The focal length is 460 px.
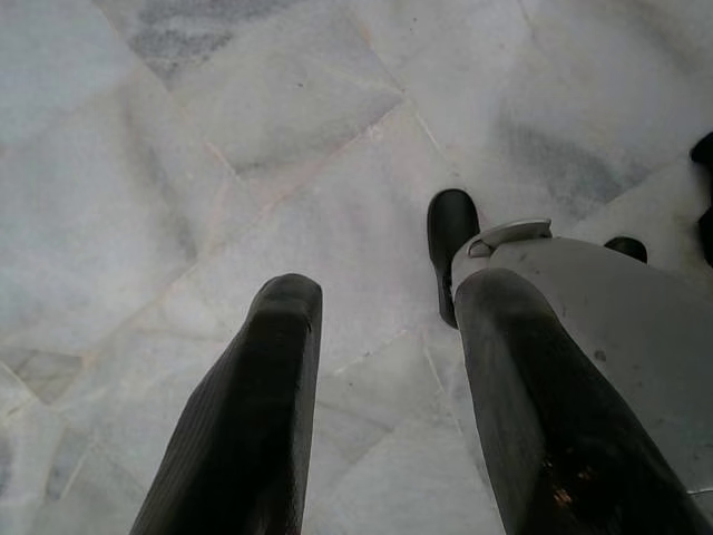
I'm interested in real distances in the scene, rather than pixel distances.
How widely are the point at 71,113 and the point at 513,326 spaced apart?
0.717 metres

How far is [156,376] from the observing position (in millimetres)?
669

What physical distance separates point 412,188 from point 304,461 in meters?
0.573

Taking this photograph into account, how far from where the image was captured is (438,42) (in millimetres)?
589

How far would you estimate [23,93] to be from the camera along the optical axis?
60.7 centimetres

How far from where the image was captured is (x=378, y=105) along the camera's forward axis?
603 mm

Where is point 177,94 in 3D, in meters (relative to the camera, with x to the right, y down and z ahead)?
(-0.249, -0.231, 0.605)

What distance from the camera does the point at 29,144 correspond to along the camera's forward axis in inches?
24.39

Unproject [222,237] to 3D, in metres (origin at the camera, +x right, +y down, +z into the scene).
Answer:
(-0.197, -0.038, 0.636)

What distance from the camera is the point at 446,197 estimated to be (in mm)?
616

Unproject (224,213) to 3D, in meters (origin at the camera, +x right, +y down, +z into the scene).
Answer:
(-0.193, -0.072, 0.630)

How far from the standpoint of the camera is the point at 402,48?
1.940 ft

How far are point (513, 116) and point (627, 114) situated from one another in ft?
0.498

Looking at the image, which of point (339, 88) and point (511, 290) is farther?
point (339, 88)

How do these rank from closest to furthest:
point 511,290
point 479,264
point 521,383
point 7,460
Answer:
point 521,383 < point 511,290 < point 479,264 < point 7,460

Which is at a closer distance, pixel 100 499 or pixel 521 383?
pixel 521 383

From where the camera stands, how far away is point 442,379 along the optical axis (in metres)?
0.654

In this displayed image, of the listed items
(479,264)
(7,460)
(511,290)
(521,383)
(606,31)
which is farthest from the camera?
(7,460)

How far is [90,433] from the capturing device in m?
0.686

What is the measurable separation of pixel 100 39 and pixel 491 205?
57.1cm

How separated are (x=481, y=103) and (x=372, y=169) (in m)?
0.170

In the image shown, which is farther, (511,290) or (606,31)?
(606,31)

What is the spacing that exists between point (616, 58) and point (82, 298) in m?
0.809
